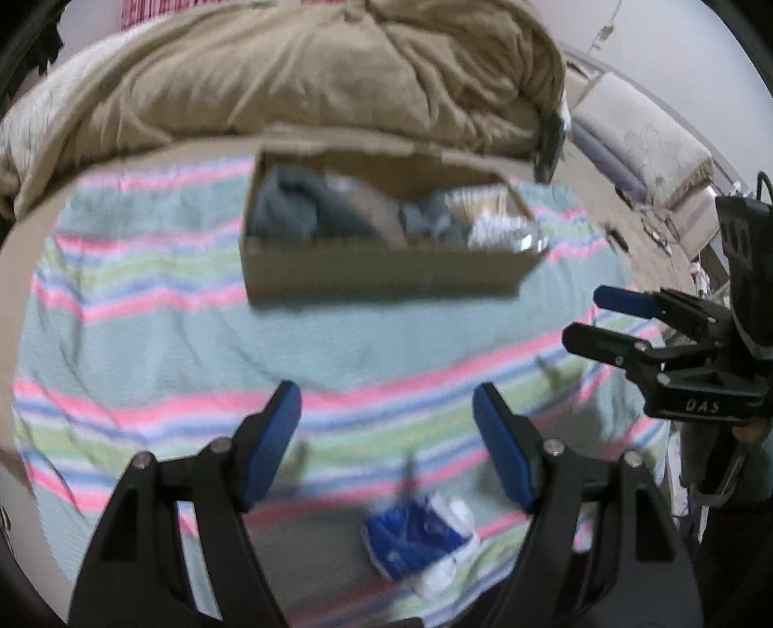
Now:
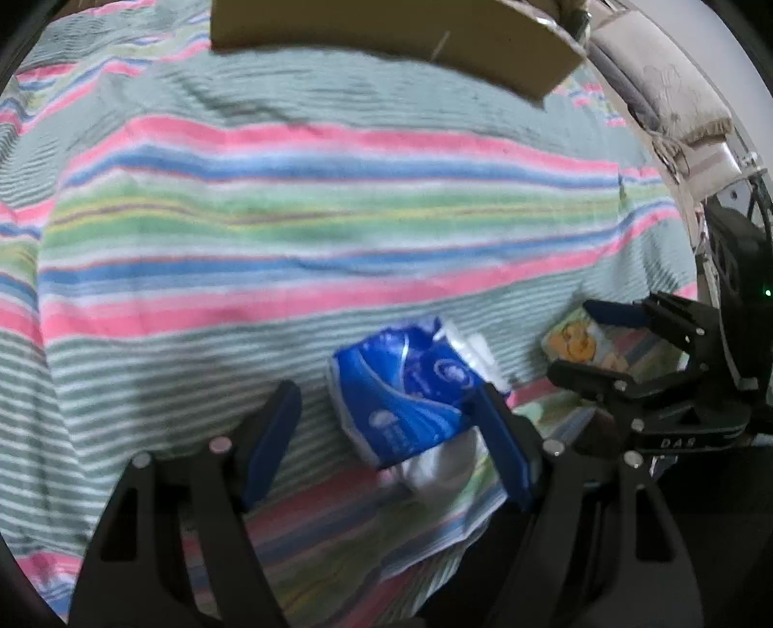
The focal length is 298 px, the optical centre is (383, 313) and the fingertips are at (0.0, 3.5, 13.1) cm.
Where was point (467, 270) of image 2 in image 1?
[450, 463]
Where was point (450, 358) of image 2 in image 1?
[434, 522]
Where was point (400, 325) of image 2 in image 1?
[404, 502]
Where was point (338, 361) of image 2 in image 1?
[367, 526]
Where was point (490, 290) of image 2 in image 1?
[467, 470]
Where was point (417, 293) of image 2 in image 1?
[414, 483]
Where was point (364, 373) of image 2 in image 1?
[382, 532]
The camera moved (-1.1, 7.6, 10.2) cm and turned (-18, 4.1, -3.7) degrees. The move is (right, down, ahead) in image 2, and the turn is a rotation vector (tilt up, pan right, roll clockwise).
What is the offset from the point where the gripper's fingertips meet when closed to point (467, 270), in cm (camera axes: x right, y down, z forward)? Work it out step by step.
In image 1: (450, 463)
Lens distortion: too large to triangulate
Estimated depth ≈ 15.1 cm
Right of the camera ≈ 4.5 cm
Down from the camera ≈ -2.2 cm
From the fingertips = (right, down, depth) − fingertips = (4.5, -2.2, 15.1) − (0.0, 3.5, 13.1) = (4.5, -5.7, 2.0) cm
Would closing now pinch that exact spot? no
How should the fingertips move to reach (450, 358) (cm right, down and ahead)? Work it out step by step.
In image 1: (434, 522)
Lens distortion: too large to triangulate
Estimated depth ≈ 12.1 cm
Right of the camera = (x − centre x) × depth ÷ focal length = (450 − 383) × 12.1 ÷ 298 = 2.7 cm
Down from the camera = (y − centre y) × depth ÷ focal length = (358 − 313) × 12.1 ÷ 298 = 1.8 cm
From the fingertips = (right, down, depth) − fingertips = (2.7, 1.8, 12.1) − (0.0, 3.5, 13.1) = (2.7, -1.7, -1.0) cm
Would closing now pinch that exact spot? maybe
